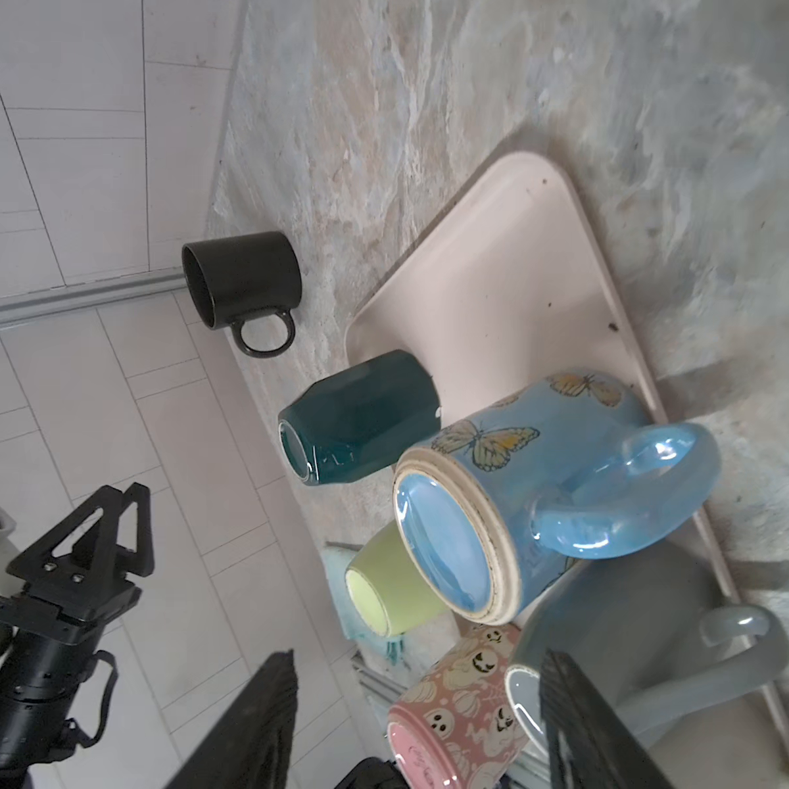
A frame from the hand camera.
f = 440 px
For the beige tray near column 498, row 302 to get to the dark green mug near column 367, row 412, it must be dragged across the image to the left.
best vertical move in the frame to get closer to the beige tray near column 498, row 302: up
